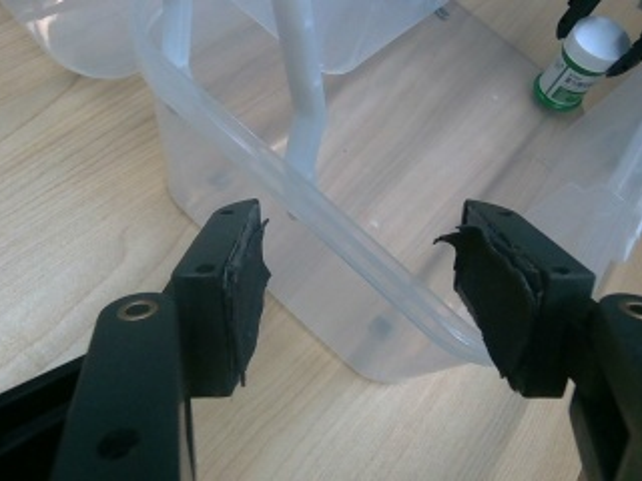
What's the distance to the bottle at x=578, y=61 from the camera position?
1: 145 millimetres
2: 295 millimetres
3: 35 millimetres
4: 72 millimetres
2
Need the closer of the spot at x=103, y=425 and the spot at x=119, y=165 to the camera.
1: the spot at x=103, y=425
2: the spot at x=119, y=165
1
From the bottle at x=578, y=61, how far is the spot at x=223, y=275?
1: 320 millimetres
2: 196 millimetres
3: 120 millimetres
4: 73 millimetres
1
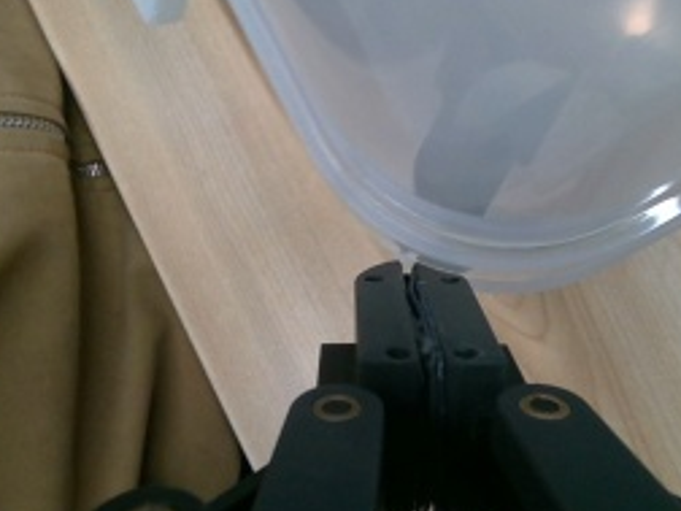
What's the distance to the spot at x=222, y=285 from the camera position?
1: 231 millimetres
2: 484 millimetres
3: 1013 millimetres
1
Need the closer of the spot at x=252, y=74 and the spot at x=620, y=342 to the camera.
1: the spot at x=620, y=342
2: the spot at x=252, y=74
1
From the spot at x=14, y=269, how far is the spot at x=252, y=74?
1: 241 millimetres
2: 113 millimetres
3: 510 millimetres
2
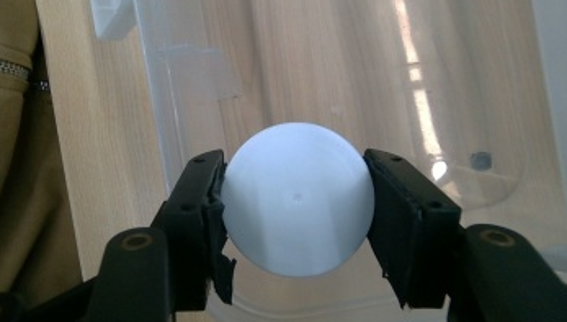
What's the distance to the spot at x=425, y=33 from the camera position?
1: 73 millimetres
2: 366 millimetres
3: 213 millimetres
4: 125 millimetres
3
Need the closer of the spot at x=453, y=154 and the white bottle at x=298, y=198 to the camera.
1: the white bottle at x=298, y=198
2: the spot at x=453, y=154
1
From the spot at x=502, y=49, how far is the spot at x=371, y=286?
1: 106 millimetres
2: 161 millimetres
2
